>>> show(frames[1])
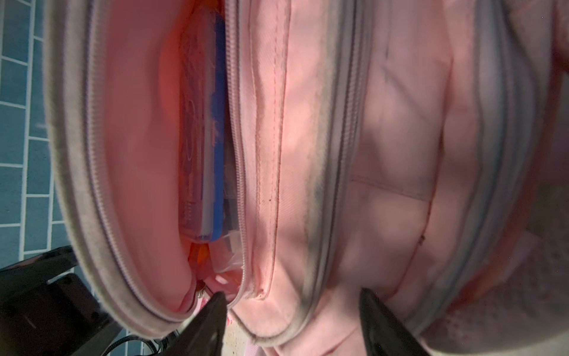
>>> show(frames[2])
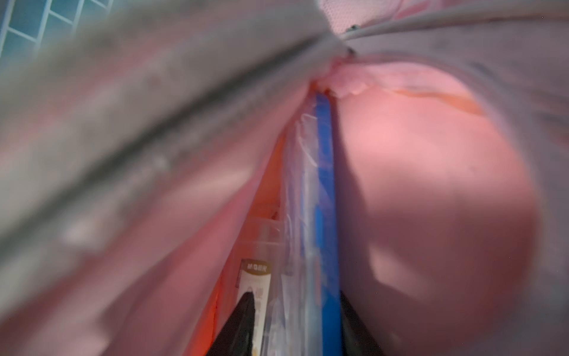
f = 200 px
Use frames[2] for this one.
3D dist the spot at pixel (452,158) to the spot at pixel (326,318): 3 in
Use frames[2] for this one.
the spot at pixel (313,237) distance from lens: 3 in
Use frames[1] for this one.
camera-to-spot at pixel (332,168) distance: 3 in
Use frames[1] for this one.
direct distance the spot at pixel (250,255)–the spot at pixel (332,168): 3 in
